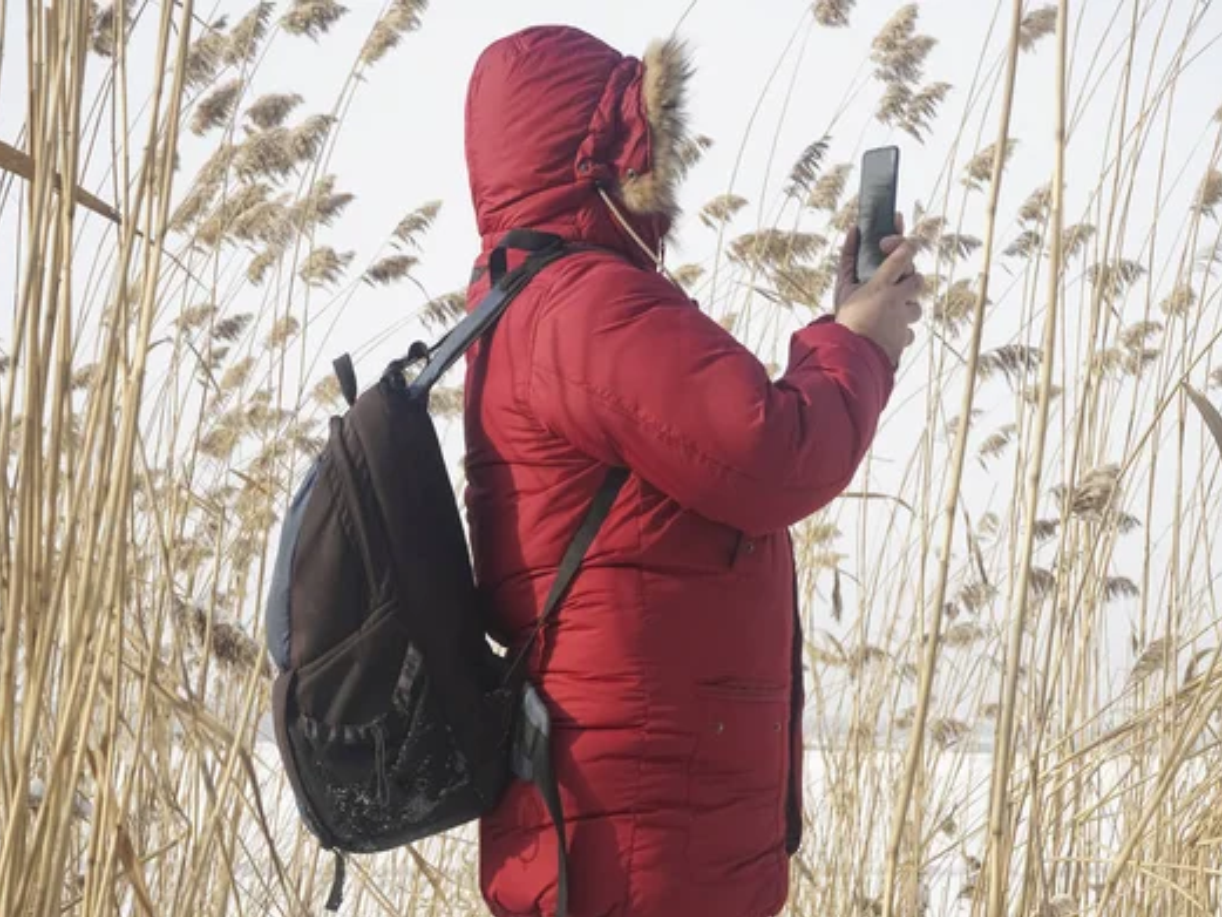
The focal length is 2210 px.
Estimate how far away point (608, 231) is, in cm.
234.5
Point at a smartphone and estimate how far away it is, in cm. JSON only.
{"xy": [876, 205], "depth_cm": 233.5}
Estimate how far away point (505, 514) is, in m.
2.291
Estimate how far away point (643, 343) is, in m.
2.142
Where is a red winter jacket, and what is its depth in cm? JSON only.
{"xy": [669, 535], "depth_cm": 220.0}
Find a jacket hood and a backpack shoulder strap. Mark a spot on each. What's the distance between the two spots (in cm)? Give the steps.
Jacket hood: pixel (578, 137), depth: about 231.1 cm
Backpack shoulder strap: pixel (538, 718), depth: about 218.5 cm
Difference across the image: about 60.0 cm
Depth difference = 231.1 - 218.5 = 12.6 cm
Total distance = sqrt(difference across the image^2 + depth difference^2) = sqrt(60.0^2 + 12.6^2) = 61.3 cm
